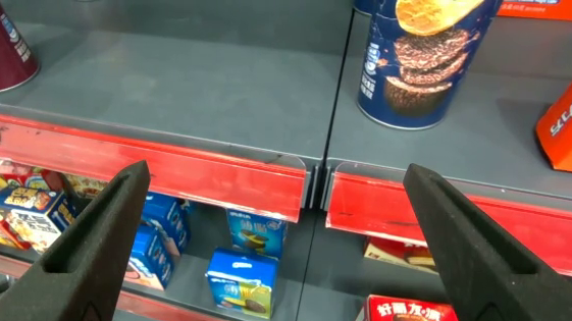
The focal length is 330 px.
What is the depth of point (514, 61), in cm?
28.2
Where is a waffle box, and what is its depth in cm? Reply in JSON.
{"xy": [36, 209], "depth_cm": 50.6}
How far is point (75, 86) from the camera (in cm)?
29.8
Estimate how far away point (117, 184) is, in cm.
10.1
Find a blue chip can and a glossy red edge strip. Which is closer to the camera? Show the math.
Blue chip can: at (427, 32), depth ≈ 18.5 cm
Glossy red edge strip: at (371, 210), depth ≈ 21.7 cm
Comparison: 18.5 < 21.7
Closer to the camera: blue chip can
